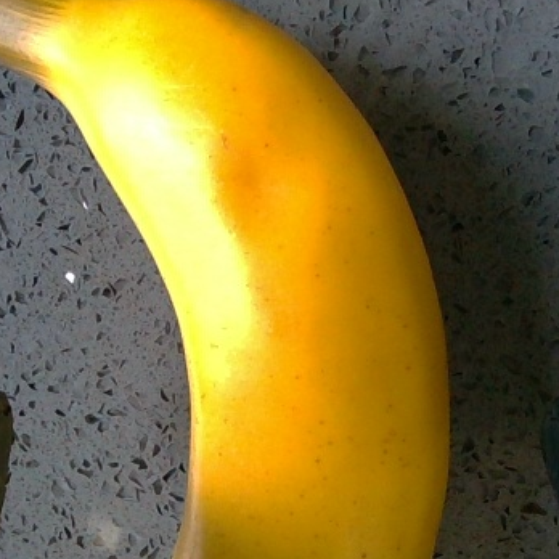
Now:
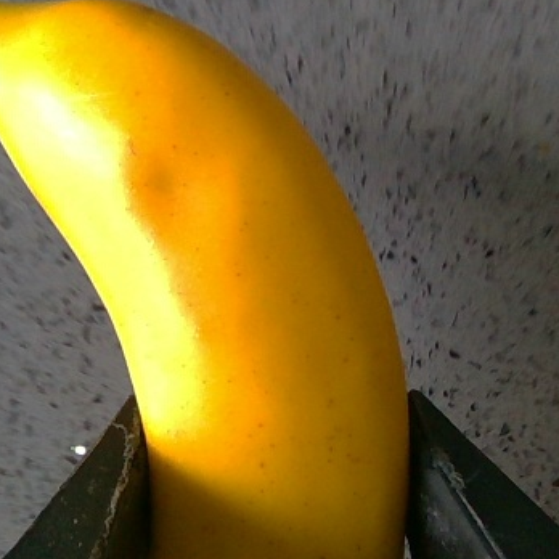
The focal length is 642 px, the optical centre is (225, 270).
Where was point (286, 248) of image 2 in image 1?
moved
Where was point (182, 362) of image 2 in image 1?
moved
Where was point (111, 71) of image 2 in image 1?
moved
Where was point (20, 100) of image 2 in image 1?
moved
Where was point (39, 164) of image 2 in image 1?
moved
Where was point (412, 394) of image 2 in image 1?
on the gripper
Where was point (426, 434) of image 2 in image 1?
on the gripper
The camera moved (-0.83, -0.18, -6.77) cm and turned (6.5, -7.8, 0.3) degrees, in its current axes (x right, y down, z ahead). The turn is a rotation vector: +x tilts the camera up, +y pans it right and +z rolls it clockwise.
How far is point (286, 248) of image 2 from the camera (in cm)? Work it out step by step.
In image 1: it moved, so can't triangulate
Estimated depth: about 7.8 cm
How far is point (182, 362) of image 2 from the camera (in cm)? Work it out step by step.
In image 1: it moved, so can't triangulate
Estimated depth: about 8.0 cm
